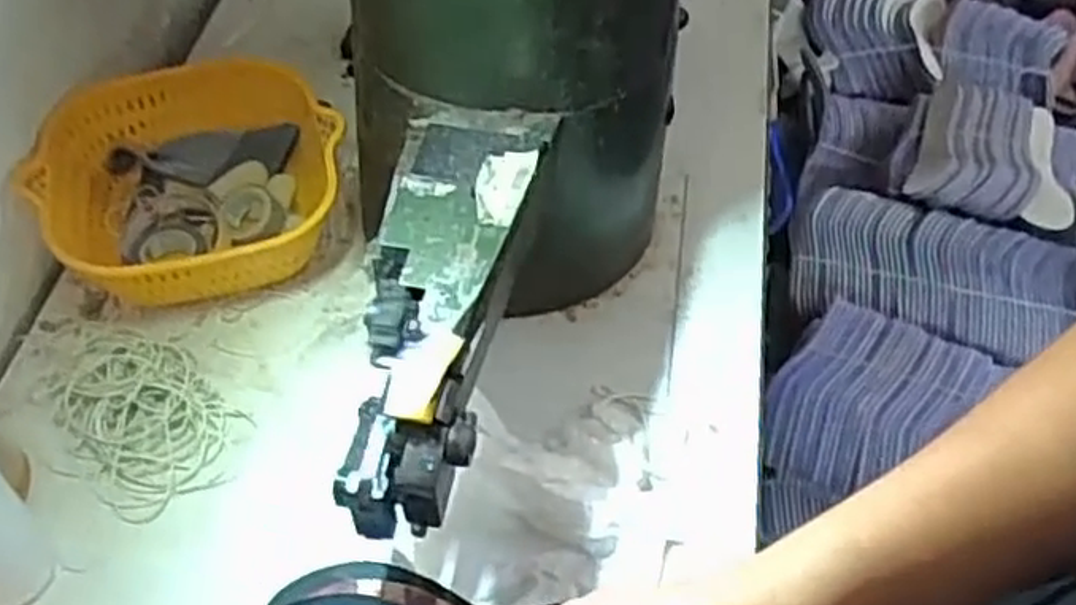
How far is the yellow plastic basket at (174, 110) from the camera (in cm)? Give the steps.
Edge pixels: (14, 183), (340, 183)
Physical size ~ 24.6 cm
Size in pixels = 340 - 14 = 326 px
Focal length ~ 1020 px
Depth = focal length * physical size / size in pixels = 1020 * 24.6 / 326 = 77.0 cm
